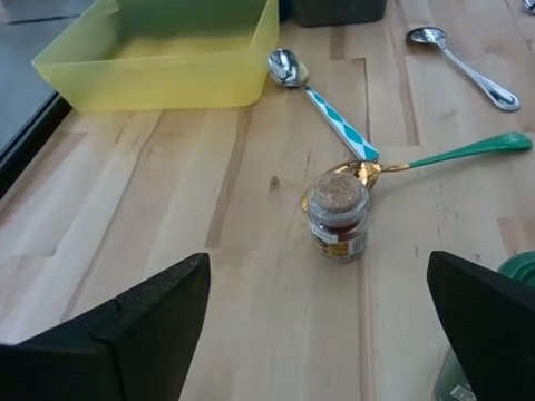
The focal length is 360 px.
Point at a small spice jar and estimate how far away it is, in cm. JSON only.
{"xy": [340, 193], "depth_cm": 22.2}
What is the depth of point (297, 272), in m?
0.258
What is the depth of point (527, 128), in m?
0.314
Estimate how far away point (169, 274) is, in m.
0.088
